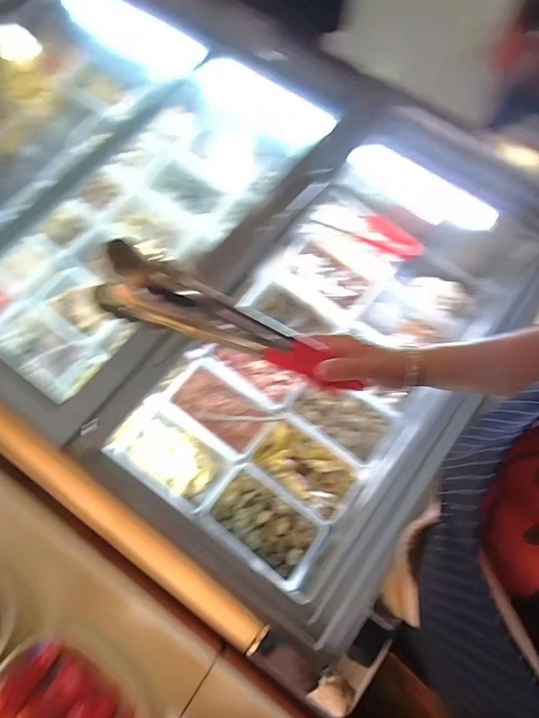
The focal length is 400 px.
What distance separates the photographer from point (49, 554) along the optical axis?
1.168 ft

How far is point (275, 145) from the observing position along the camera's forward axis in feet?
3.077

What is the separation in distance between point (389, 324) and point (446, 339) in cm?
11.4

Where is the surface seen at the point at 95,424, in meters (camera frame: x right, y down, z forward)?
(-0.249, 0.097, 0.533)

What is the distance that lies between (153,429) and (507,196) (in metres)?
0.733

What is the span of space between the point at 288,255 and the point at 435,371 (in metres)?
0.536

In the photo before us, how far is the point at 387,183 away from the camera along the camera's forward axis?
33.28 inches

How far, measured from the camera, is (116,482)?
1.715 ft

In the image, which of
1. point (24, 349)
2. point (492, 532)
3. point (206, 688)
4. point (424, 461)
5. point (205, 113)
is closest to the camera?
point (492, 532)

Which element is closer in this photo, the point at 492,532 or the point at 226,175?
the point at 492,532

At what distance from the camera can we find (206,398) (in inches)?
30.78

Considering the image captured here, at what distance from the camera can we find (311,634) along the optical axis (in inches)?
18.43

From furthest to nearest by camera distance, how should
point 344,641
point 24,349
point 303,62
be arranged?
point 303,62 → point 24,349 → point 344,641

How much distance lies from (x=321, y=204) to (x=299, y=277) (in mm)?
164

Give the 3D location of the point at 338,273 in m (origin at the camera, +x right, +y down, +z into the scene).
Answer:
(0.140, -0.171, 0.919)

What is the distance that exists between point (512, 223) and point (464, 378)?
485 millimetres

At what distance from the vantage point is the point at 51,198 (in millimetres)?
918

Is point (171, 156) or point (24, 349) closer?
point (24, 349)

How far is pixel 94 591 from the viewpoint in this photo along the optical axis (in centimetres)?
34.9

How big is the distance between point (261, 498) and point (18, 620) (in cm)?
44.4

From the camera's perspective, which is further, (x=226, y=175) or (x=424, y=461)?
(x=226, y=175)

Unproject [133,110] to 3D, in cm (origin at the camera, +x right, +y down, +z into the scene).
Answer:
(-31.6, -55.0, 95.7)

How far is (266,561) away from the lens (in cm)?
65.3
